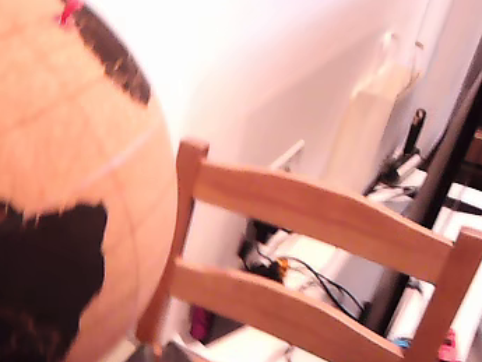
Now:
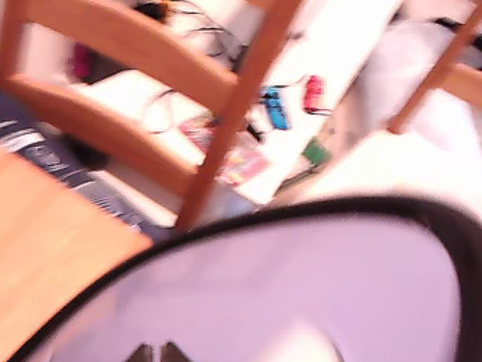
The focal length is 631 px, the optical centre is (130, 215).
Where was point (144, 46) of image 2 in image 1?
[294, 318]
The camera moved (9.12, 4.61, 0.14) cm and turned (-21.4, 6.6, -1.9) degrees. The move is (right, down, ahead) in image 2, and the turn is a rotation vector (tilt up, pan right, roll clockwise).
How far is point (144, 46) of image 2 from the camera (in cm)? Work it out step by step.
Same point in image 1: (294, 318)
Lens distortion: small
Corrected for the turn = (294, 318) rotated by (21.4, -6.6, 1.9) degrees = (219, 84)
Disparity in x = 219 - 144 = 75 px
Pixels from centre = 219 - 130 = 89 px
Depth = (focal length * move right - pixels from centre * move ahead) / disparity = (631 * 9.12 - 89 * 0.14) / 75 = (5754.72 - 12.46) / 75 = 5742.26 / 75 = 76.6 cm
